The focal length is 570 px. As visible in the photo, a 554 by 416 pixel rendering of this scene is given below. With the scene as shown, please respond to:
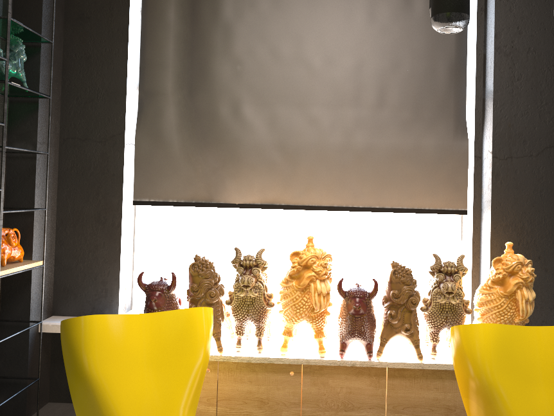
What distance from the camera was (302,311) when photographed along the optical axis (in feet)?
9.98

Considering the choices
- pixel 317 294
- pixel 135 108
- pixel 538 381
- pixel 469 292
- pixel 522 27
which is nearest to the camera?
pixel 538 381

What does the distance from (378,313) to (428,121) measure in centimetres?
136

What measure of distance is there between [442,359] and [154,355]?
1566 millimetres

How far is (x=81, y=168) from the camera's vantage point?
3.79 m

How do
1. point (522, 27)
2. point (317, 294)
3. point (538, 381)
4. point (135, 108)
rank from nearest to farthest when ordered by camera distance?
point (538, 381) → point (317, 294) → point (522, 27) → point (135, 108)

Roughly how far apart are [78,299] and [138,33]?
1852 mm

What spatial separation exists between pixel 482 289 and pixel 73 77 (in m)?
2.87

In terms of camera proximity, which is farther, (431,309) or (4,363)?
(4,363)

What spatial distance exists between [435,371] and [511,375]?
2.50 feet

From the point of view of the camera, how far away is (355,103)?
366 centimetres

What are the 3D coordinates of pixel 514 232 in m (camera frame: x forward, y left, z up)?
(3.40, -1.44, -0.15)

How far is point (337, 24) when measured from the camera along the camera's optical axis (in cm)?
366

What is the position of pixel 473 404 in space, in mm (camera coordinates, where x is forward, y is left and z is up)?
(2396, -821, -818)

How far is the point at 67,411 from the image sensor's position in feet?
12.1

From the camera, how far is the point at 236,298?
3.14 meters

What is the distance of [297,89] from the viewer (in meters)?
3.68

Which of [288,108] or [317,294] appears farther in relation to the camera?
[288,108]

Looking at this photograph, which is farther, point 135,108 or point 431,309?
point 135,108

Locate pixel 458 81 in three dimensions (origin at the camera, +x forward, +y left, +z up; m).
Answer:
(3.62, -1.18, 0.82)

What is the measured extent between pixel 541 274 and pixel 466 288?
1.69ft

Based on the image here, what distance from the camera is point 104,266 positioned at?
12.4 ft

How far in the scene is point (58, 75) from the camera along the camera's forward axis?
3.74 m
